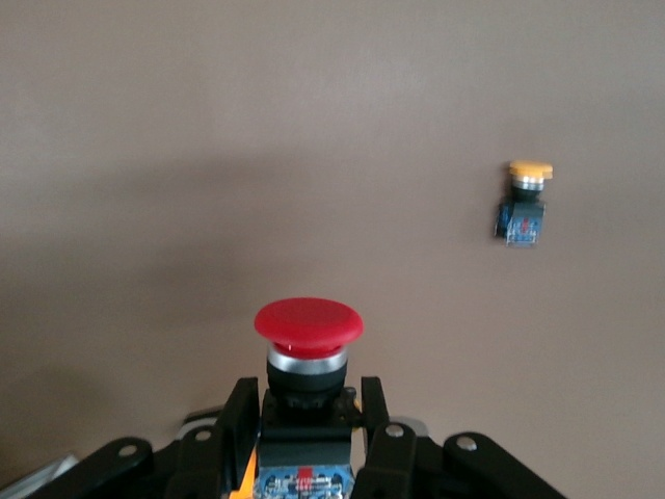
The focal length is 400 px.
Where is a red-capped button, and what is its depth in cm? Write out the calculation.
Pixel: (310, 325)
Edges: (255, 328), (363, 328)
Size in pixels = 363 - 255 = 108 px
Actual size ~ 3.8 cm
Depth = focal length * actual size / size in pixels = 400 * 3.8 / 108 = 14.1 cm
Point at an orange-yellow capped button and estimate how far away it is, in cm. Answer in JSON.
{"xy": [523, 203], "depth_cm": 38.9}
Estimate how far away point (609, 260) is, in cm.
44.2
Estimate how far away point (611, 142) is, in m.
0.403
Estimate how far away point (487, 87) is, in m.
0.379
